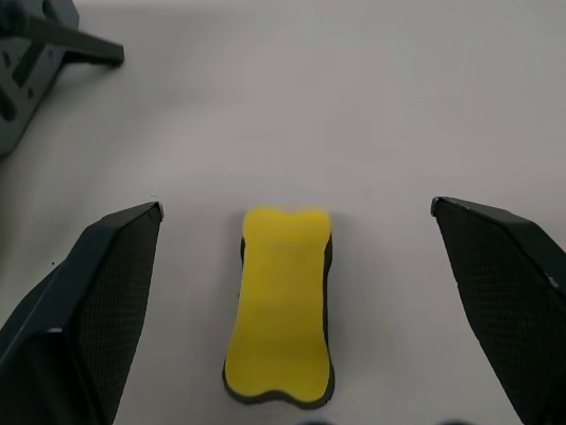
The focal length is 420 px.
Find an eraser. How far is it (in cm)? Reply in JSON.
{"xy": [281, 302], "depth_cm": 14.8}
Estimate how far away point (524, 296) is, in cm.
6.9
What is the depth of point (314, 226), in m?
0.160
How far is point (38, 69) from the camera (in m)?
0.212
